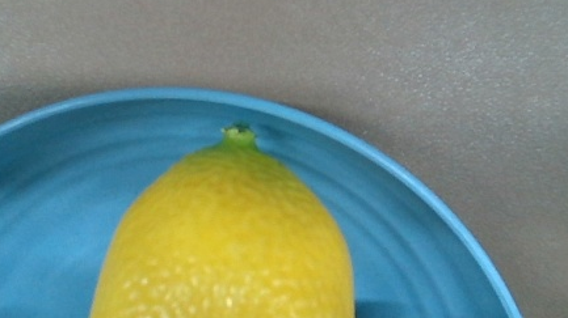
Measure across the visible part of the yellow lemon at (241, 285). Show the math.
True size ≈ 5.5 cm
Edge pixels: (97, 285), (353, 285)
Size in pixels = 353 - 97 = 256 px
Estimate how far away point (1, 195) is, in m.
0.141
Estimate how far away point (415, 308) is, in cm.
14.2
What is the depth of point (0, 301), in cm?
15.0
